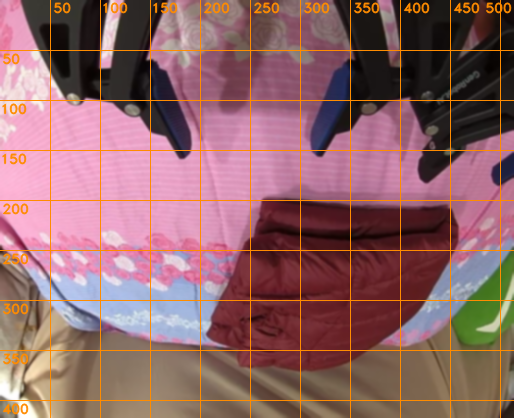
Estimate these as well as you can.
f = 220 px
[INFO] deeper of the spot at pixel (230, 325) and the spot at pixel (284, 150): the spot at pixel (230, 325)
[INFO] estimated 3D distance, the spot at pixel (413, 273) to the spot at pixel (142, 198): 24.6 centimeters
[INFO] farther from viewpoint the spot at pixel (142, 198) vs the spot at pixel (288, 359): the spot at pixel (288, 359)
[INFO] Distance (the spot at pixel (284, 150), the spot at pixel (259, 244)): 6.6 centimeters
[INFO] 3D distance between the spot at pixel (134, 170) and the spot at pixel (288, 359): 29.7 centimeters
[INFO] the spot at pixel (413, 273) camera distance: 14.7 centimeters
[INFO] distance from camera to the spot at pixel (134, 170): 14.9 centimeters
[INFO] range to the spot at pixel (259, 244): 14.6 centimeters
